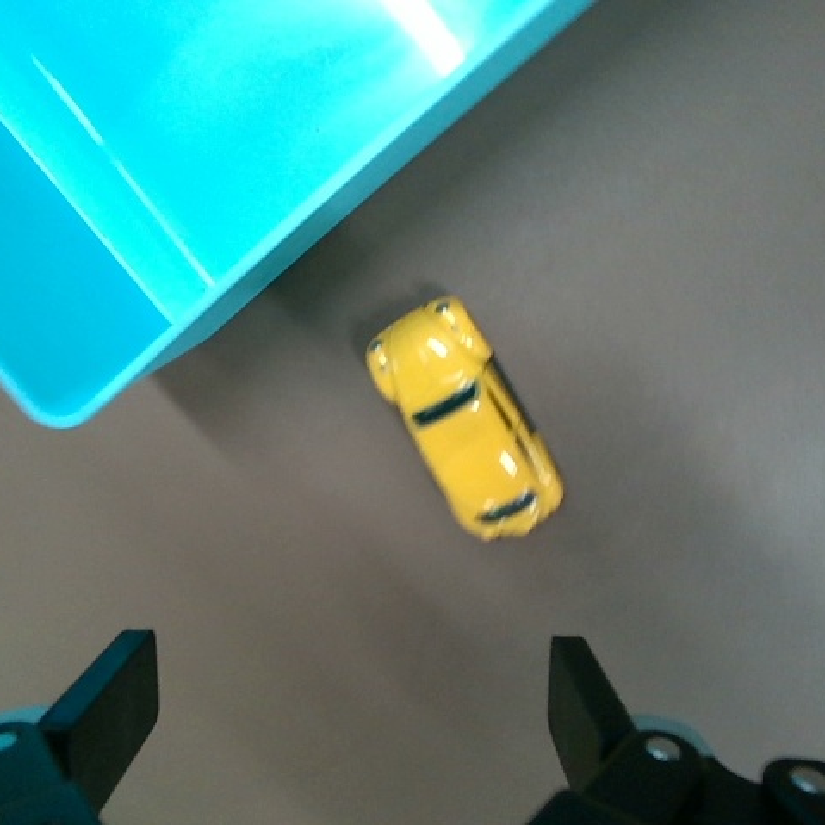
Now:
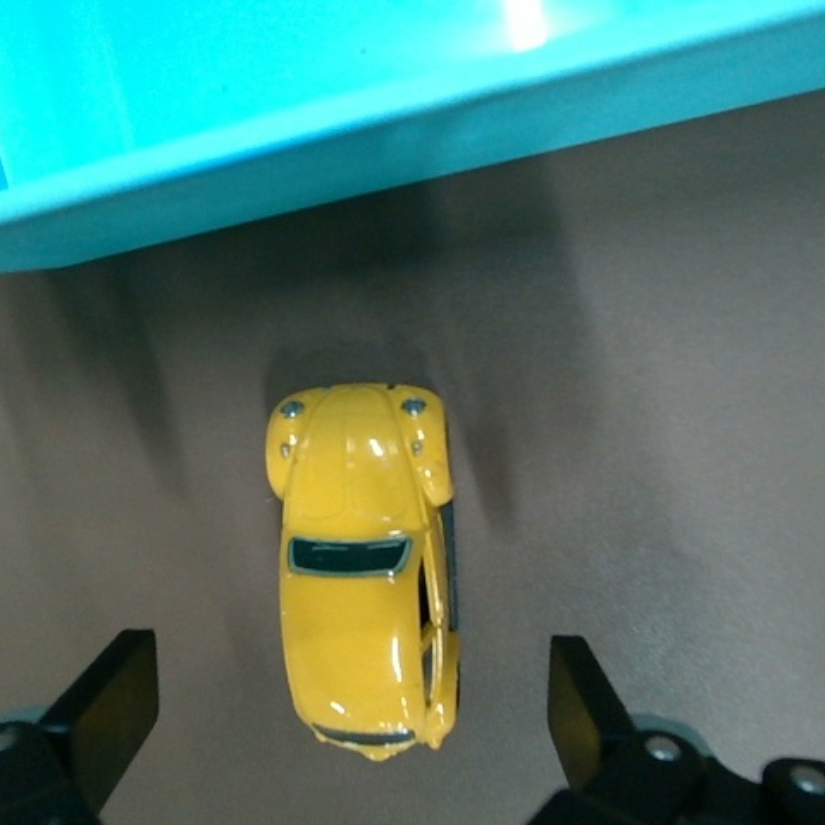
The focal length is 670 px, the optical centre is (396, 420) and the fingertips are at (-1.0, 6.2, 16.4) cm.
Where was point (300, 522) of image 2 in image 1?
[411, 404]
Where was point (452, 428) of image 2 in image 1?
[471, 310]
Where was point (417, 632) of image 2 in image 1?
[508, 435]
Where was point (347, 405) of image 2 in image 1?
[405, 328]
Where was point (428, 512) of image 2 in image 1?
[479, 363]
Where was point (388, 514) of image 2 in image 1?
[457, 374]
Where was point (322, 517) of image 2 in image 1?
[422, 394]
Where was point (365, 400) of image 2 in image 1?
[414, 319]
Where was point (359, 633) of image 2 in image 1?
[474, 449]
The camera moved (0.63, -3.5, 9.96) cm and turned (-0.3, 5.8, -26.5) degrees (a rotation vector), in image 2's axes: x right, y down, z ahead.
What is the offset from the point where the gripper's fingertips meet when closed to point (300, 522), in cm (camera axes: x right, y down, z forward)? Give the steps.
Same point in image 1: (411, 404)
Lens distortion: small
With the camera's turn undone = (411, 404) rotated by (0.3, -5.8, 26.5) degrees = (352, 394)
Shift in y = 394 - 522 = -128 px
Pixels from centre = 394 - 420 = -26 px
Depth = (focal length * move down - pixels from centre * move ahead) / shift = (670 * (-3.5) - (-26) * 9.96) / (-128) = (-2345 - (-258.96)) / (-128) = -2086.04 / (-128) = 16.3 cm
Right of the camera = (x - centre x) * depth / focal length = (300 - 396) * 16.3 / 670 = -2.3 cm
Down from the camera = (y - centre y) * depth / focal length = (522 - 420) * 16.3 / 670 = 2.5 cm
Offset = (right, down, depth) - fingertips = (-2.3, 2.5, 16.3) - (-1.0, 6.2, 16.4) = (-1.3, -3.7, -0.1) cm
Is that point where the fingertips would close? no
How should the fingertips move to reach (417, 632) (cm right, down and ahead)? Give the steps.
Same point in image 1: (508, 435)
Lens distortion: small
With the camera's turn undone = (508, 435) rotated by (0.3, -5.8, 26.5) degrees = (424, 464)
Shift in y = 464 - 632 = -168 px
Pixels from centre = 464 - 420 = 44 px
Depth = (focal length * move down - pixels from centre * move ahead) / shift = (670 * (-3.5) - 44 * 9.96) / (-168) = (-2345 - 438.24) / (-168) = -2783.24 / (-168) = 16.6 cm
Right of the camera = (x - centre x) * depth / focal length = (417 - 396) * 16.6 / 670 = 0.5 cm
Down from the camera = (y - centre y) * depth / focal length = (632 - 420) * 16.6 / 670 = 5.3 cm
Offset = (right, down, depth) - fingertips = (0.5, 5.3, 16.6) - (-1.0, 6.2, 16.4) = (1.5, -0.9, 0.2) cm
Is that point where the fingertips would close? yes
